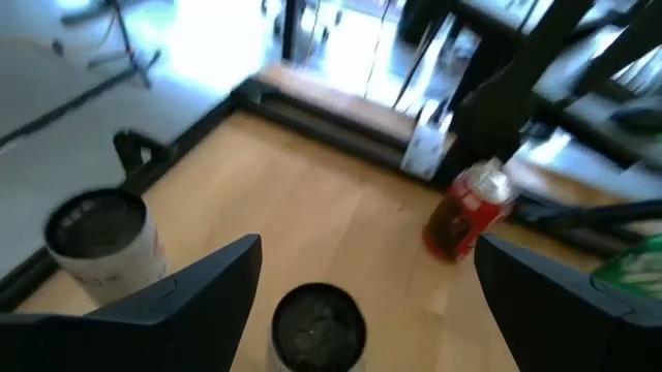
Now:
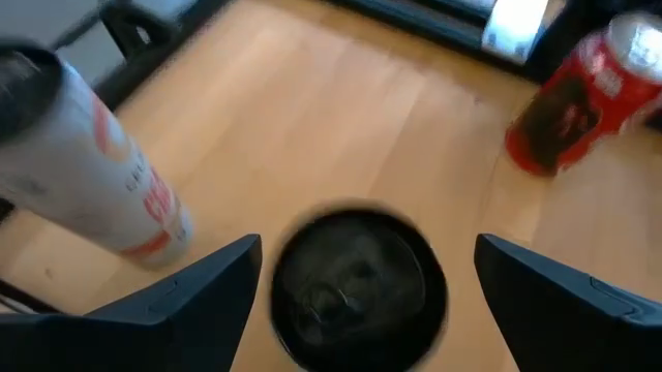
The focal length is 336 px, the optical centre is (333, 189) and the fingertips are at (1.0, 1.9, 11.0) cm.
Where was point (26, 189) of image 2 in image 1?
[107, 281]
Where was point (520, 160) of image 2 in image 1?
[433, 252]
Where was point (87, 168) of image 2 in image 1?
[145, 265]
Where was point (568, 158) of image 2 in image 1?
[460, 251]
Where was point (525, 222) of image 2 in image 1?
[439, 299]
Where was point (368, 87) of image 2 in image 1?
[322, 195]
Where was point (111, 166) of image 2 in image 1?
[155, 262]
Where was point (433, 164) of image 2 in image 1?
[371, 254]
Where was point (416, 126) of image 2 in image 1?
[358, 225]
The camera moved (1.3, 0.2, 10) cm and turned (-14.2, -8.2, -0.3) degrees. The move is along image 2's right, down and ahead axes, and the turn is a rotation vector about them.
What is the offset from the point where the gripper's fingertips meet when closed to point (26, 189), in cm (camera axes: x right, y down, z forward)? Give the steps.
Match in image 1: (107, 281)
Lens distortion: small
With the camera's turn undone = (107, 281) rotated by (14.2, 8.2, 0.3) degrees = (177, 191)
Shift in x = 177 - 26 = 151 px
Pixels from centre = 177 - 333 = -156 px
Depth = (focal length * move right - pixels from centre * move ahead) / shift = (336 * 1.3 - (-156) * 10) / 151 = (436.8 - (-1560)) / 151 = 1996.8 / 151 = 13.2 cm
Right of the camera ≈ -12.3 cm
Down from the camera ≈ 0.0 cm
Offset = (right, down, depth) - fingertips = (-12.3, 0.0, 13.2) - (1.0, 1.9, 11.0) = (-13.3, -1.9, 2.2) cm
Between the fingers? no
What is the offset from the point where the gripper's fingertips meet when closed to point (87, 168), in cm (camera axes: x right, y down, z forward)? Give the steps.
Match in image 1: (145, 265)
Lens distortion: small
With the camera's turn undone = (145, 265) rotated by (14.2, 8.2, 0.3) degrees = (207, 177)
Shift in x = 207 - 87 = 120 px
Pixels from centre = 207 - 333 = -126 px
Depth = (focal length * move right - pixels from centre * move ahead) / shift = (336 * 1.3 - (-126) * 10) / 120 = (436.8 - (-1260)) / 120 = 1696.8 / 120 = 14.1 cm
Right of the camera ≈ -10.5 cm
Down from the camera ≈ -0.9 cm
Offset = (right, down, depth) - fingertips = (-10.5, -0.9, 14.1) - (1.0, 1.9, 11.0) = (-11.5, -2.8, 3.1) cm
Between the fingers? no
